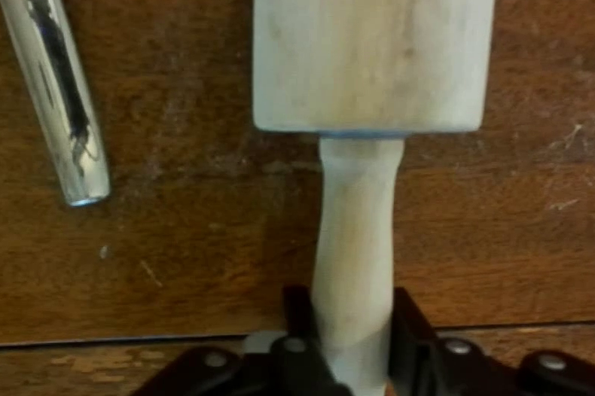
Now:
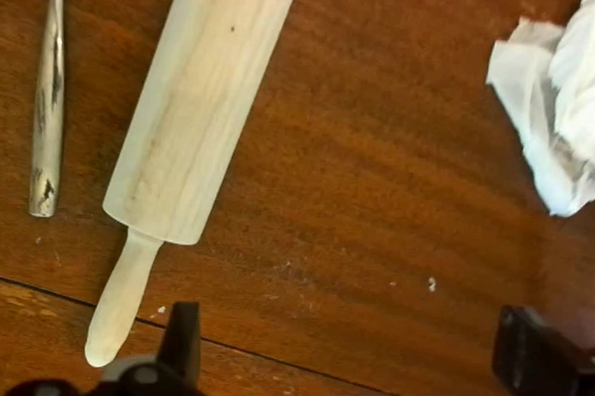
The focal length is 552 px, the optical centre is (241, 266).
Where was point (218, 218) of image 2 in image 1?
hidden
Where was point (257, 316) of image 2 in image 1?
[545, 252]
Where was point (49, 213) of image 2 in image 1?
[103, 192]
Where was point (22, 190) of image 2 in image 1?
[40, 167]
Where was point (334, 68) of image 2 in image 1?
out of view
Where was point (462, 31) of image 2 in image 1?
out of view
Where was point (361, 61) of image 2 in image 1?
out of view
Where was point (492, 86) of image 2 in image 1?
out of view
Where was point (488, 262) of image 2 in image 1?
out of view
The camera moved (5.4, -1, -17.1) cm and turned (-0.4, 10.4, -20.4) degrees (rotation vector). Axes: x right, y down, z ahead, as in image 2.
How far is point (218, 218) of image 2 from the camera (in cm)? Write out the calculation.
In image 1: hidden, so can't triangulate
Estimated depth ≈ 35.2 cm
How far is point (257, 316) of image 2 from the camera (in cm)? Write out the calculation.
In image 1: (545, 252)
Lens distortion: small
With the camera's turn undone = (545, 252) rotated by (0.4, -10.4, 20.4) degrees = (415, 331)
Parallax in x = 415 − 257 = 158 px
Pixels from centre = 415 − 241 = 174 px
Depth = (focal length × move right − pixels from centre × move ahead) / parallax = (552 × 5.4 − 174 × (-17.1)) / 158 = (2980.8 − (-2975.4)) / 158 = 5956.2 / 158 = 37.7 cm
